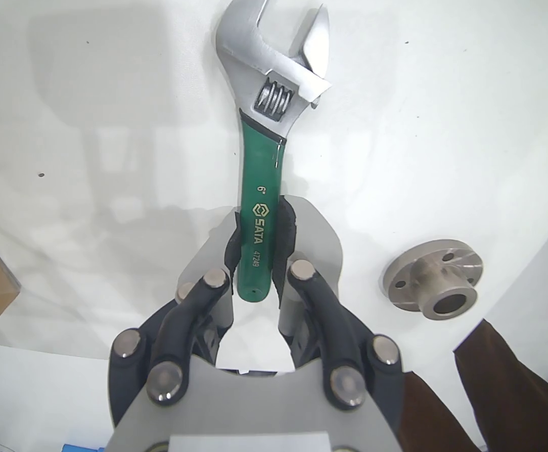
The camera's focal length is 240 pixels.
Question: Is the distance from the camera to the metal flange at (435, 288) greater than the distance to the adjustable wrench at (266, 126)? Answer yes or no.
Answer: Yes

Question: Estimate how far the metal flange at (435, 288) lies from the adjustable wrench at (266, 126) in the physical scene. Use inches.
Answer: 4.9 inches

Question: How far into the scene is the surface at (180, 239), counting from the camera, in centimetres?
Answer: 13.6 centimetres

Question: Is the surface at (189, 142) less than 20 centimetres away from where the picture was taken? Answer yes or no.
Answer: Yes

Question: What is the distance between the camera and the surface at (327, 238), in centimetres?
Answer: 10.0 centimetres

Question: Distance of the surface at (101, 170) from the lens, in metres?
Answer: 0.110 metres

